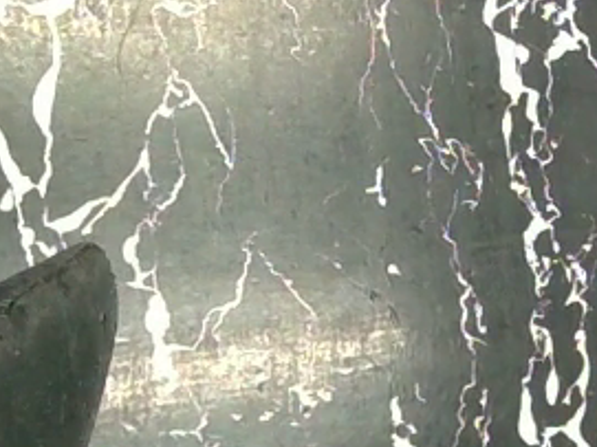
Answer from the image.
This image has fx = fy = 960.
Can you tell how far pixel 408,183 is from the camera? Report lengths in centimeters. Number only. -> 39.3
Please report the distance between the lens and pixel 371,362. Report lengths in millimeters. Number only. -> 390
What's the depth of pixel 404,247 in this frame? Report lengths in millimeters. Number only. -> 393
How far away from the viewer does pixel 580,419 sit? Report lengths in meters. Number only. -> 0.434
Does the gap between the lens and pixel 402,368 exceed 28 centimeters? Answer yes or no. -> yes
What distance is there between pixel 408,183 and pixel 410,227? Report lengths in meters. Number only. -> 0.018
